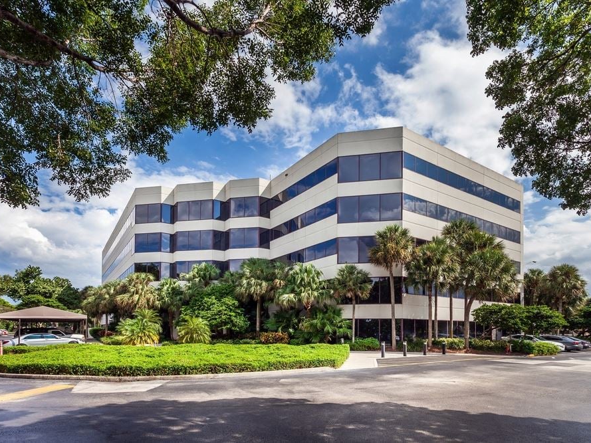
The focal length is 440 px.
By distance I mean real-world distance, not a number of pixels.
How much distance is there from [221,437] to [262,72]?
7.61m

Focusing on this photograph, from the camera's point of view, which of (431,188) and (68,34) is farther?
(431,188)

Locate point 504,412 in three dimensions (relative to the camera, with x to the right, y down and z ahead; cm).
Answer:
(508, 464, 1061)

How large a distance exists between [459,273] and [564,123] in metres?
23.8

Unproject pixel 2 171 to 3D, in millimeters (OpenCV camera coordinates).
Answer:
(-6029, -1041, 8953)

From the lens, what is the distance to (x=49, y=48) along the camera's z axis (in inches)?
346

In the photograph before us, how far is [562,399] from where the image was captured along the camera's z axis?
41.3ft

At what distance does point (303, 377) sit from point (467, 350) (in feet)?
64.7

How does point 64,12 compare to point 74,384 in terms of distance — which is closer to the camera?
point 64,12

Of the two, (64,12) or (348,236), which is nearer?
(64,12)

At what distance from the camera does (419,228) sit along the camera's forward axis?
33568 mm

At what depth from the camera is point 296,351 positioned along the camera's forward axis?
73.2 feet

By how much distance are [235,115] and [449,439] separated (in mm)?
7978

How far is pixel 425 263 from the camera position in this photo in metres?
30.5

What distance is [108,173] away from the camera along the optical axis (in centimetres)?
1046

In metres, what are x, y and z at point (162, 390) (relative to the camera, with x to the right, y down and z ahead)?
(-4.07, 5.19, 13.33)

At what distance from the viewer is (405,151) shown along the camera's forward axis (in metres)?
33.1

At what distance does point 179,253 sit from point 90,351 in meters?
22.6

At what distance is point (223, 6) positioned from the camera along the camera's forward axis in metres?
9.62

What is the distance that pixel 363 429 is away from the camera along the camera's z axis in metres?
8.69

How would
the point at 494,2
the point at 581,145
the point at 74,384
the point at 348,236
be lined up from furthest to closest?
the point at 348,236
the point at 74,384
the point at 581,145
the point at 494,2

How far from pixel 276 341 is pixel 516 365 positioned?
15957 millimetres

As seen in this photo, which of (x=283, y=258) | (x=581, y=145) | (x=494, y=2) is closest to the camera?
(x=494, y=2)
